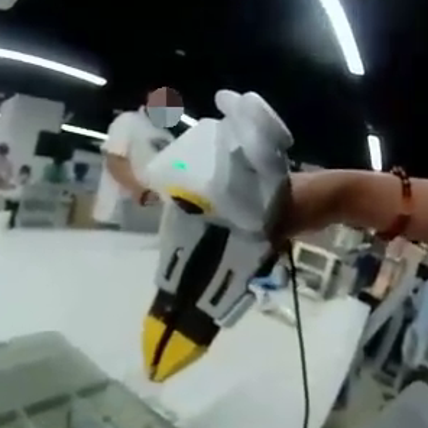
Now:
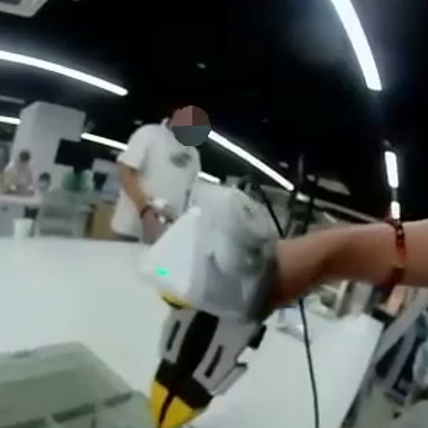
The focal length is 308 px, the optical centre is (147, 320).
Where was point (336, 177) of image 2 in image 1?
[317, 161]
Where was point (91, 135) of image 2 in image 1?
[71, 126]
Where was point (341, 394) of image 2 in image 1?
[331, 376]
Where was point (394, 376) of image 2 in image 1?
[382, 358]
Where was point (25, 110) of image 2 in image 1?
[4, 104]
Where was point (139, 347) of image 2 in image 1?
[116, 335]
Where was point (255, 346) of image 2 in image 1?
moved
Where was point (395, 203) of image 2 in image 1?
hidden
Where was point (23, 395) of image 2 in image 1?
out of view
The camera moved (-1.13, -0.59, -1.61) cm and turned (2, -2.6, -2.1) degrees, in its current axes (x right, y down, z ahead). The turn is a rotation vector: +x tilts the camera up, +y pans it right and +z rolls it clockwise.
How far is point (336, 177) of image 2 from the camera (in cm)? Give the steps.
In image 1: (317, 161)
Lens distortion: too large to triangulate
Depth by eye ~ 413.7 cm
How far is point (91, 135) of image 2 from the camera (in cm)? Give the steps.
In image 1: (71, 126)
Lens distortion: too large to triangulate
Depth by eye ~ 435.6 cm
